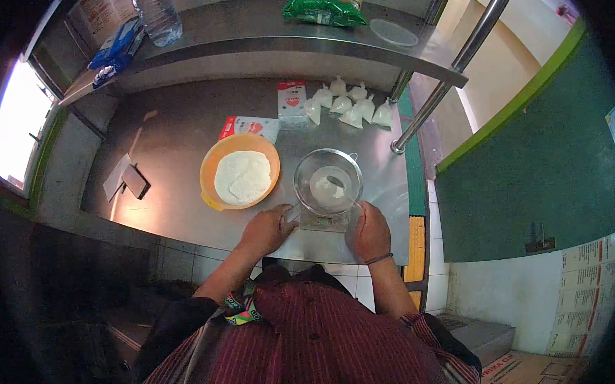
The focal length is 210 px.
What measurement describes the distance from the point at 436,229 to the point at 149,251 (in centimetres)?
208.2

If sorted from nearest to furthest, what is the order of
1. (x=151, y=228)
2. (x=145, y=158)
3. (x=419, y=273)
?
(x=151, y=228) < (x=145, y=158) < (x=419, y=273)

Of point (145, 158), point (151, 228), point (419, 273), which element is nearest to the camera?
point (151, 228)

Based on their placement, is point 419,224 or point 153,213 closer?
point 153,213

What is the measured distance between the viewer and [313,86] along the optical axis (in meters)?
0.751

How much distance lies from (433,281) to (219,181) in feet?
5.020

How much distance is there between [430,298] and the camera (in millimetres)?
1210

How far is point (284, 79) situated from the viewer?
0.721m

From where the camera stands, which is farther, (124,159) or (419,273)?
(419,273)

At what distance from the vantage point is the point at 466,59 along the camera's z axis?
287 millimetres

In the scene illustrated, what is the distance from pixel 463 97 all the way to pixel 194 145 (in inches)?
72.47

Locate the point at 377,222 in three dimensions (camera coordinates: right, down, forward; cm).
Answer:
(15.2, 6.6, 43.7)

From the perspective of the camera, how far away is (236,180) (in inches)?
23.55

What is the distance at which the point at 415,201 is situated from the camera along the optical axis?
147.7 centimetres

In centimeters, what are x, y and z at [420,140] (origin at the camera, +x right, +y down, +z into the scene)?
(98.2, -45.2, 161.5)

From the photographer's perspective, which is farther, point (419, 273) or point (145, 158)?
point (419, 273)

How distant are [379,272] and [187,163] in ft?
2.282

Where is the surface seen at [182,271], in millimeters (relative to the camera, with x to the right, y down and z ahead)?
(-912, 575, 1257)

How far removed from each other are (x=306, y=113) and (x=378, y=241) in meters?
0.499

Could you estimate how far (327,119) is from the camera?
720mm

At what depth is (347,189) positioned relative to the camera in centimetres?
56.1

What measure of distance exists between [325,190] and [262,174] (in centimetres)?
21.2

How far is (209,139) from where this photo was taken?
692 millimetres
